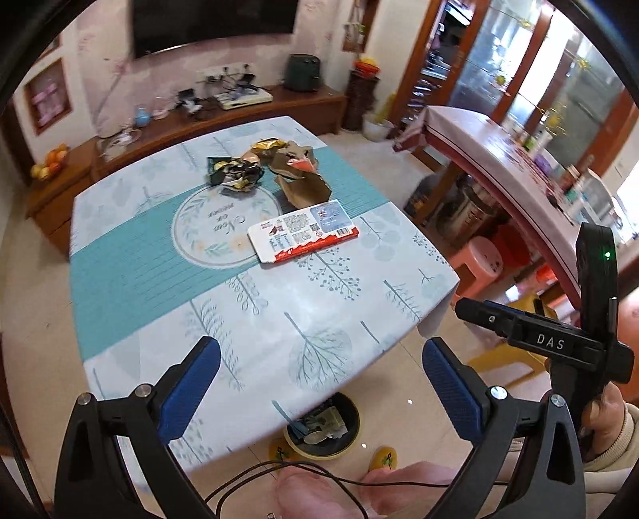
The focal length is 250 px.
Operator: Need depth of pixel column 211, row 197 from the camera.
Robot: Approx. 17.0 inches
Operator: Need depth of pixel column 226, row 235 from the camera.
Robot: Approx. 15.5 inches
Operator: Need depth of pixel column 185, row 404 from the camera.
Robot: Approx. 2.9 inches
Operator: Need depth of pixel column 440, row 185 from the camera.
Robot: Approx. 42.9 inches
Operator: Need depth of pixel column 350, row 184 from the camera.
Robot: Approx. 20.3 inches
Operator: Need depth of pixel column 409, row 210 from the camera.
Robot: Approx. 57.8 inches
